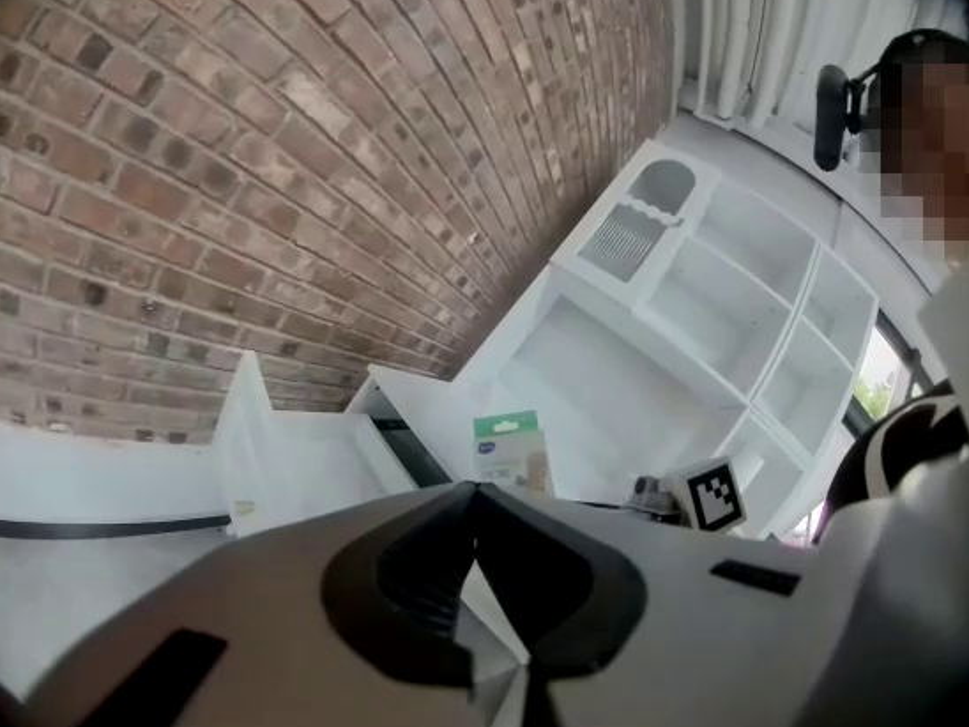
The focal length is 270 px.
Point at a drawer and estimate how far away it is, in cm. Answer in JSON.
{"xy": [299, 467], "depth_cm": 43.9}
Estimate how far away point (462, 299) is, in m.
0.859
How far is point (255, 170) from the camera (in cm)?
28.6
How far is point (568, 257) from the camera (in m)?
0.778
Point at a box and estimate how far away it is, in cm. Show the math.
Position in the image: (510, 450)
Edge pixels: (473, 459), (545, 450)
Size in the image = √((545 - 473)² + (459 - 450)²) = 73 px
Real size ≈ 6.9 cm
Depth = focal length · real size / size in the image = 270 · 6.9 / 73 = 25.5 cm
